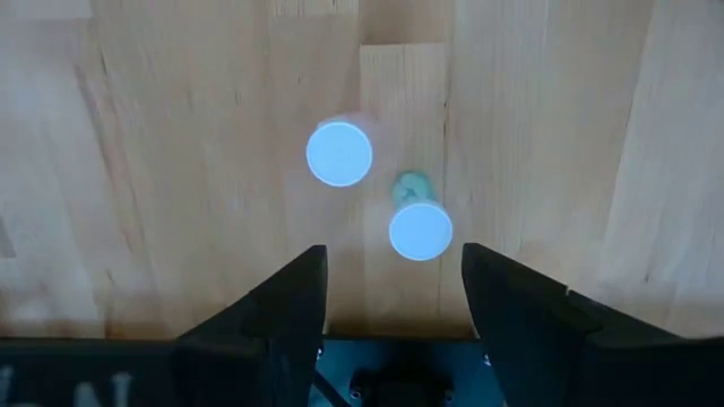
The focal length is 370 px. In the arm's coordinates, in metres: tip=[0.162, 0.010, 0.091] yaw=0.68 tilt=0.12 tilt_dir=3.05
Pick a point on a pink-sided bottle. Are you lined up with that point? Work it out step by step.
Pink-sided bottle: at (341, 153)
Spot straight below the gripper: (394, 219)
Gap right in the image ≈ -0.021 m
Gap up in the image ≈ 0.026 m
Image right, in the arm's axes = (cos(yaw), sin(yaw)) = (cos(0.68), sin(0.68)) = (0.778, 0.629)
Image up, in the arm's axes = (-sin(yaw), cos(yaw)) = (-0.629, 0.778)
Move = gap right * image right + gap up * image up = -0.021 * (0.778, 0.629) + 0.026 * (-0.629, 0.778) = (-0.033, 0.007) m
Target = tip + move = (0.162, 0.010) + (-0.033, 0.007) = (0.129, 0.017) m
Distance to move = sqrt((-0.033)^2 + 0.007^2) = 0.034 m
Lined up (within 0.02 m)? 0.034 >= 0.02, so no
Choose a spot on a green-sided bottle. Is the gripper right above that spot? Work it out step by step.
Green-sided bottle: at (421, 227)
Spot straight below the gripper: (394, 219)
Gap right in the image ≈ 0.011 m
Gap up in the image ≈ -0.004 m
Image right, in the arm's axes = (cos(yaw), sin(yaw)) = (cos(0.68), sin(0.68)) = (0.778, 0.629)
Image up, in the arm's axes = (-sin(yaw), cos(yaw)) = (-0.629, 0.778)
Move = gap right * image right + gap up * image up = 0.011 * (0.778, 0.629) + (-0.004) * (-0.629, 0.778) = (0.011, 0.004) m
Target = tip + move = (0.162, 0.010) + (0.011, 0.004) = (0.173, 0.014) m
Distance to move = sqrt(0.011^2 + 0.004^2) = 0.012 m
Lined up (within 0.02 m)? 0.012 < 0.02, so yes
